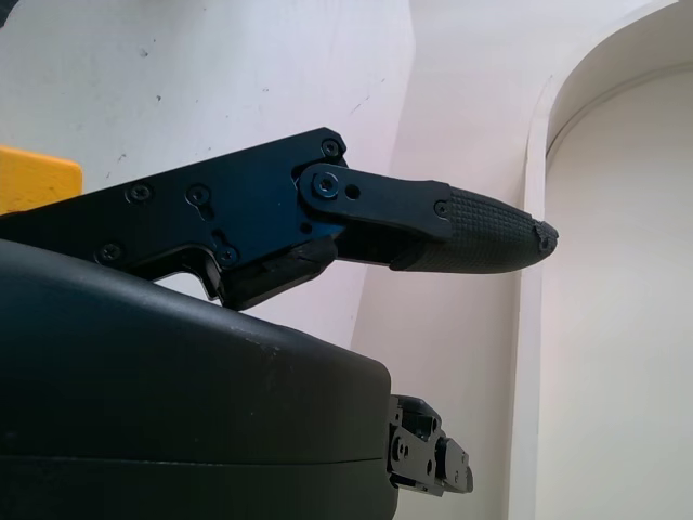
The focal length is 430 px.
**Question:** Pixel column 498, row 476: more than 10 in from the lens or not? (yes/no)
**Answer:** Yes

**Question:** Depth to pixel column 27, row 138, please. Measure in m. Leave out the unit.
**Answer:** 0.200

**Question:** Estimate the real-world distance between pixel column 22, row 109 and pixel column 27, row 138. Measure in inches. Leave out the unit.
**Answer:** 0.5

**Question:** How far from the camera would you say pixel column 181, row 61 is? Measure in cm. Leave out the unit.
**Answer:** 28.6

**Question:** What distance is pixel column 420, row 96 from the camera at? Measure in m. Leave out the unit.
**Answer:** 0.902

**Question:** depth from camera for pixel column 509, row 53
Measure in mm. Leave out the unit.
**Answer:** 947

